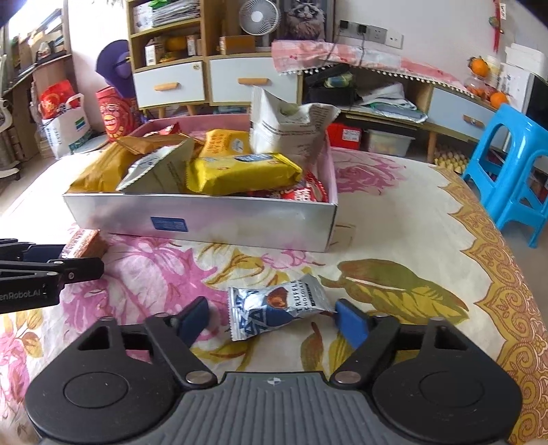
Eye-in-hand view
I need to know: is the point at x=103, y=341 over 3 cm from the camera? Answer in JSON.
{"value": true}
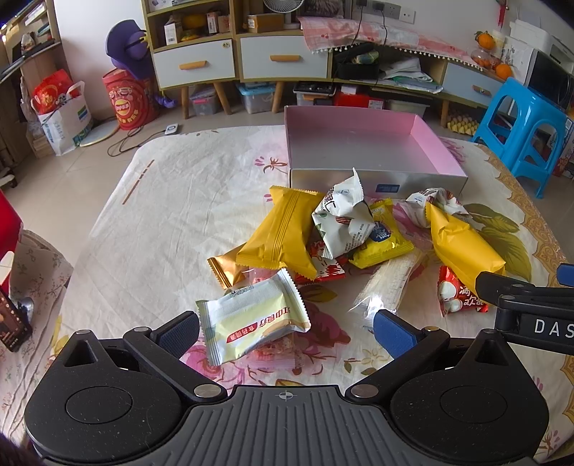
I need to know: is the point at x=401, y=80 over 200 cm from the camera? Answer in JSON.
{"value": false}
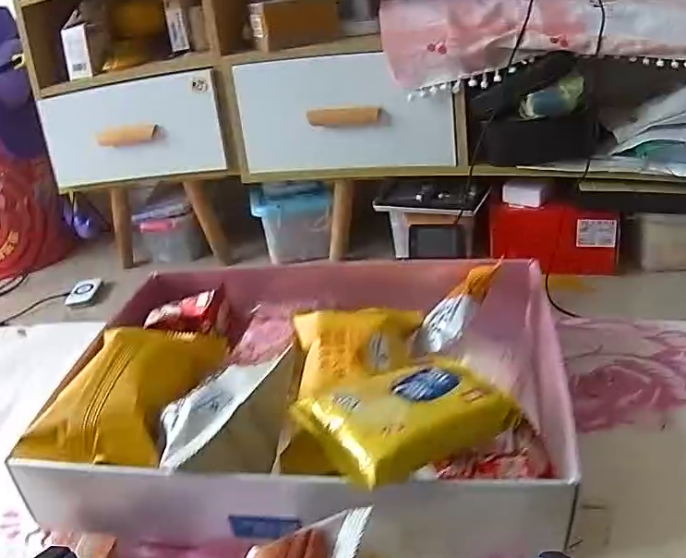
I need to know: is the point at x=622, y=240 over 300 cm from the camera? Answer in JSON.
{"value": false}
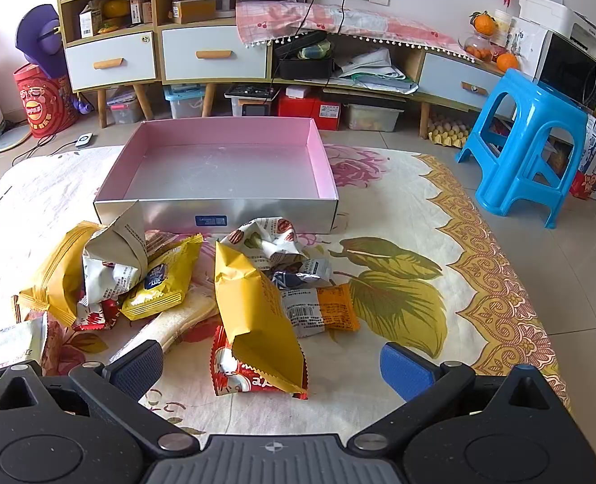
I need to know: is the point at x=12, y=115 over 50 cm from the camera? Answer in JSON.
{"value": true}
